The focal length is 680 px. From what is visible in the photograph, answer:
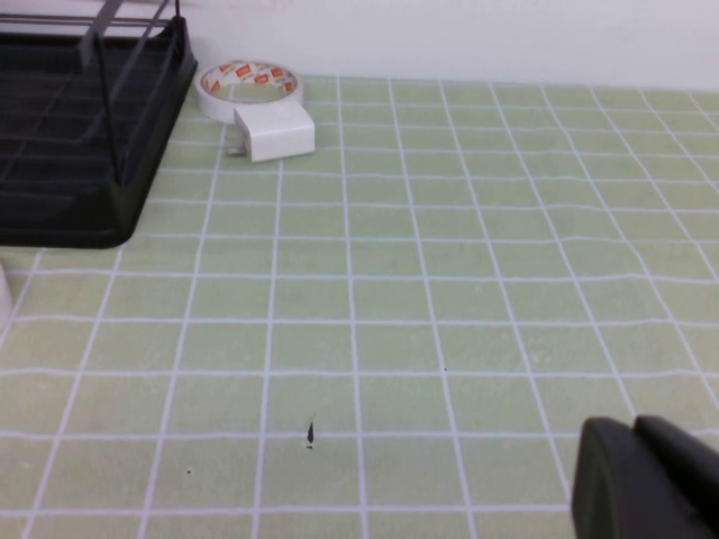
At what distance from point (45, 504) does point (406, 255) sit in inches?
10.43

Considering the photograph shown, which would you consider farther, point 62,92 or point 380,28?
point 380,28

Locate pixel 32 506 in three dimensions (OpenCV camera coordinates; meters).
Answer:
(-0.147, 0.100, 0.310)

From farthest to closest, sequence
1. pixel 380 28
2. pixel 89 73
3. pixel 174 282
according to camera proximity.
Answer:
pixel 380 28 → pixel 89 73 → pixel 174 282

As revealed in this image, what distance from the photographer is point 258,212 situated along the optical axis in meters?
0.495

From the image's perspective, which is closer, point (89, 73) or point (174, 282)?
point (174, 282)

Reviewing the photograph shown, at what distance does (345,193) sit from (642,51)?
37.7cm

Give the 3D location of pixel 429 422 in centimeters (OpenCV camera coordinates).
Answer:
(3.8, 7.3, 36.2)

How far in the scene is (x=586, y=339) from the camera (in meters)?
0.419

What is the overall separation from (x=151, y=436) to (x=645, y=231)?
378 millimetres

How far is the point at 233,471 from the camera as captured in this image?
0.332 metres

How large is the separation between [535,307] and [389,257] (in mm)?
102

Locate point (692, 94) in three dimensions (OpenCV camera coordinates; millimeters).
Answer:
(344, -195, 706)

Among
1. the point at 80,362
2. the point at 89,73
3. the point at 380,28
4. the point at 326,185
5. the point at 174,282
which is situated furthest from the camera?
the point at 380,28

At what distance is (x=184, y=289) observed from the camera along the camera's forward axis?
0.427m

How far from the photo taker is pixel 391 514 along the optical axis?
32.1cm

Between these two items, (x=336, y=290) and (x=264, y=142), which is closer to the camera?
(x=336, y=290)

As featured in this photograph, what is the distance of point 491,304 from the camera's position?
43.7cm

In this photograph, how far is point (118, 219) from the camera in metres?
0.446

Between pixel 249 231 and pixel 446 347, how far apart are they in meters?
0.165

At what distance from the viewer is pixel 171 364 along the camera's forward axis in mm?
379

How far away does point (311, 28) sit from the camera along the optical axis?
666mm

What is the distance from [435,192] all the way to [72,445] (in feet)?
1.046
